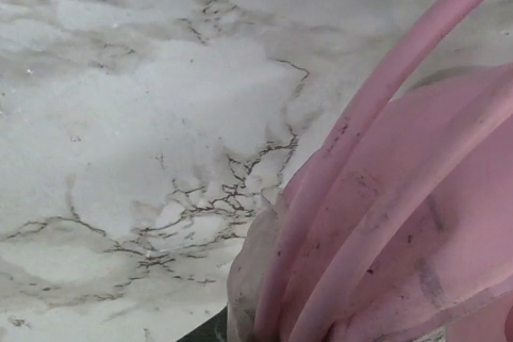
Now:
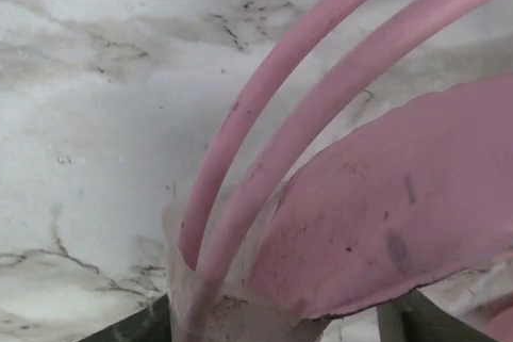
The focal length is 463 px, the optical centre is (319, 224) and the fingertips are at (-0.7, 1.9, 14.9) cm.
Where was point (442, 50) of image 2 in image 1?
[357, 34]
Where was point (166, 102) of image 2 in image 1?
[151, 87]
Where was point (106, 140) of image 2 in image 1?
[107, 120]
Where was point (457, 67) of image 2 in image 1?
[372, 45]
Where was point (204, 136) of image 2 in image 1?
[182, 113]
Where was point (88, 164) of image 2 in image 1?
[94, 141]
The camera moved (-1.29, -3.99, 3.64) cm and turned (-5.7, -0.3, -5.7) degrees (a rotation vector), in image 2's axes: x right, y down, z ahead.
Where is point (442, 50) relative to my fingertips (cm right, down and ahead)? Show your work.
Match in image 1: (357, 34)
Lens distortion: small
Without the rotation = (357, 34) rotated by (5.7, 0.3, 5.7) degrees = (383, -17)
Parallax in y = -17 − 50 = -67 px
Pixels from centre = -17 − 224 = -241 px
Depth = (focal length × move down − pixels from centre × move ahead) ÷ parallax = (463 × (-3.99) − (-241) × 3.64) ÷ (-67) = (-1847.37 − (-877.24)) ÷ (-67) = -970.13 ÷ (-67) = 14.5 cm
Right of the camera = (x − centre x) × depth ÷ focal length = (442 − 319) × 14.5 ÷ 463 = 3.9 cm
Down from the camera = (y − centre y) × depth ÷ focal length = (50 − 224) × 14.5 ÷ 463 = -5.4 cm
Offset = (right, down, depth) − fingertips = (3.9, -5.4, 14.5) − (-0.7, 1.9, 14.9) = (4.6, -7.3, -0.4) cm
Between the fingers? no
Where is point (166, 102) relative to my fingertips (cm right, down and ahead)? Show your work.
Match in image 1: (151, 87)
Lens distortion: small
Without the rotation = (151, 87) rotated by (5.7, 0.3, 5.7) degrees = (165, 19)
Parallax in y = 19 − 102 = -83 px
Pixels from centre = 19 − 224 = -205 px
Depth = (focal length × move down − pixels from centre × move ahead) ÷ parallax = (463 × (-3.99) − (-205) × 3.64) ÷ (-83) = (-1847.37 − (-746.2)) ÷ (-83) = -1101.17 ÷ (-83) = 13.3 cm
Right of the camera = (x − centre x) × depth ÷ focal length = (166 − 319) × 13.3 ÷ 463 = -4.4 cm
Down from the camera = (y − centre y) × depth ÷ focal length = (102 − 224) × 13.3 ÷ 463 = -3.5 cm
Offset = (right, down, depth) − fingertips = (-4.4, -3.5, 13.3) − (-0.7, 1.9, 14.9) = (-3.7, -5.4, -1.6) cm
Between the fingers? no
